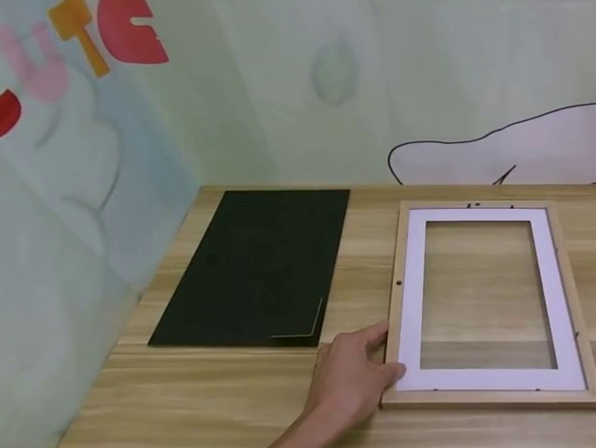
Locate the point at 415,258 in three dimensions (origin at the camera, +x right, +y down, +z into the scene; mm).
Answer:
(157, 54, 638)

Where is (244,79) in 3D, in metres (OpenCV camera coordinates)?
(-0.069, -0.216, 0.666)

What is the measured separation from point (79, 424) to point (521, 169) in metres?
0.656

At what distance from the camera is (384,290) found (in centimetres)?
64.7

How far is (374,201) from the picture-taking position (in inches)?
29.45

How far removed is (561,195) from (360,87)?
0.360 meters

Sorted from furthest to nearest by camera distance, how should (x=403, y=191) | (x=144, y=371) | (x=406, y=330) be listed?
(x=403, y=191)
(x=144, y=371)
(x=406, y=330)

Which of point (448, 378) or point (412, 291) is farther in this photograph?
point (412, 291)

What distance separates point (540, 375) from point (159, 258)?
53.5 cm

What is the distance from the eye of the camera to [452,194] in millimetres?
707

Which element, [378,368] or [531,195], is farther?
[531,195]

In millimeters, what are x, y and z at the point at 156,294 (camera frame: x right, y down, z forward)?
(-174, 100, 708)

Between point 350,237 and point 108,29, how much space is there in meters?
0.416

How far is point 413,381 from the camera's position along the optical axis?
0.528 m

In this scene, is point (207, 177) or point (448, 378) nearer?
point (448, 378)

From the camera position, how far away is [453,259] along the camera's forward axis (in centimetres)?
63.0

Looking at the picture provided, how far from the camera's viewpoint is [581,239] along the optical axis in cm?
59.5

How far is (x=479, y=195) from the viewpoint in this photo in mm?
692

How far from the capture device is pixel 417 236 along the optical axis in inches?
26.15

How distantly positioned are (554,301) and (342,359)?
0.282 m

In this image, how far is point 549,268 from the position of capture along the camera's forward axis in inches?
22.76

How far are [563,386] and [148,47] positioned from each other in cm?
66.6

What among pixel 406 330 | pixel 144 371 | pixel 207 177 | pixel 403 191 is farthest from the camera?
pixel 207 177
